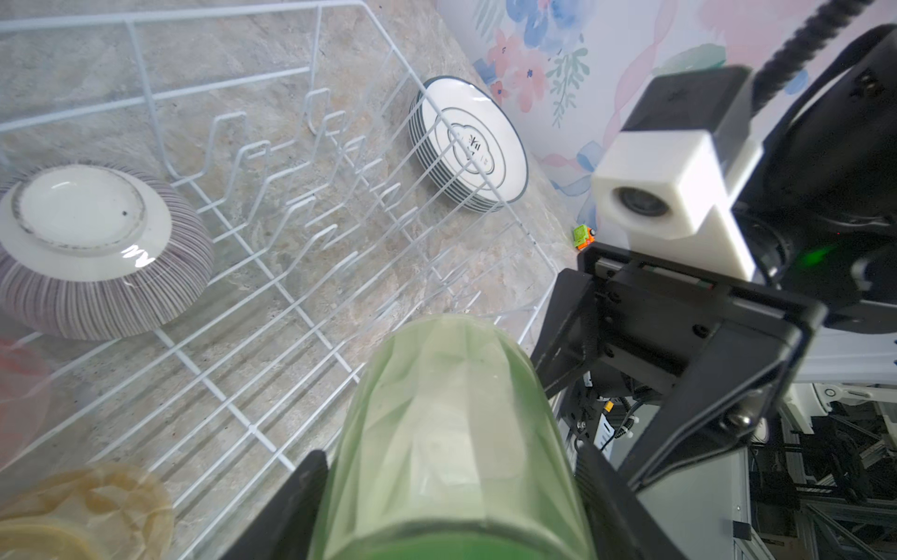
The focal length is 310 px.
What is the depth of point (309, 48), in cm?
39.9
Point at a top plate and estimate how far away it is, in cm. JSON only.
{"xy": [481, 125], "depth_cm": 50.3}
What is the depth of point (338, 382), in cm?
29.9
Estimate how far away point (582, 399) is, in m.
0.477
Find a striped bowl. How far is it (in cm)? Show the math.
Position in the image: (104, 240)
Edges: (106, 164), (106, 339)
Size in the image = 339 - 164 = 175 px
Actual size ≈ 10.0 cm
Distance from the camera = focal length * actual size / size in the image = 310 * 10.0 / 175 = 17.7 cm
